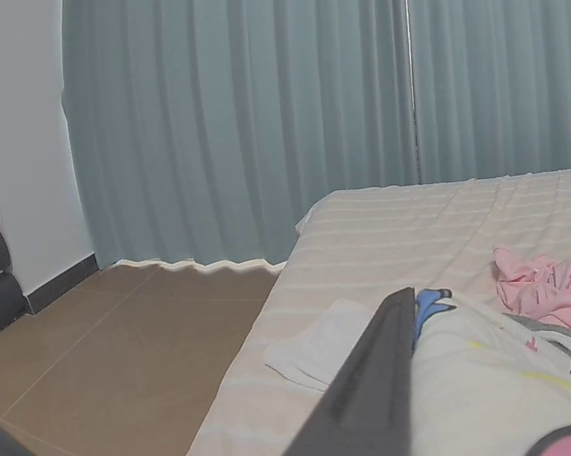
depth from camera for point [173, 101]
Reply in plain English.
The camera is separated from point [173, 101] by 4.9 ft.
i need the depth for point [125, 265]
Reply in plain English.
The z-distance from the camera to point [125, 265] is 6.4 ft.
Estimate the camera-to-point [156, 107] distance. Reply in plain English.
The z-distance from the camera to point [156, 107] is 5.0 ft.
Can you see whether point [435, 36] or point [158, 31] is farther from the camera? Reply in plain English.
In this photo, of point [435, 36] and point [158, 31], the more distant one is point [158, 31].
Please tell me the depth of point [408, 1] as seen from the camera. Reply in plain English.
Point [408, 1] sits 3.5 ft from the camera.
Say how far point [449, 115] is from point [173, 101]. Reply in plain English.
In the real scene, point [449, 115] and point [173, 101] are separated by 4.0 ft, point to point.
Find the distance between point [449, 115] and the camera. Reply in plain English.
Point [449, 115] lies at roughly 4.0 ft from the camera.
